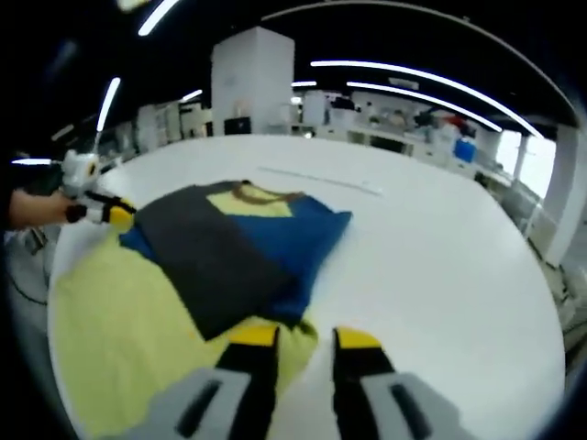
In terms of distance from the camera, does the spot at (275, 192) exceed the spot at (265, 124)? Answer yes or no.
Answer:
No
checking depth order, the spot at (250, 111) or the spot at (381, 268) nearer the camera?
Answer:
spot at (381, 268)
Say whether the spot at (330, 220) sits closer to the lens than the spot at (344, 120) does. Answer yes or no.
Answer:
Yes
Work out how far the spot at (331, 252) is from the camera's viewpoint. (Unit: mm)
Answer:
203
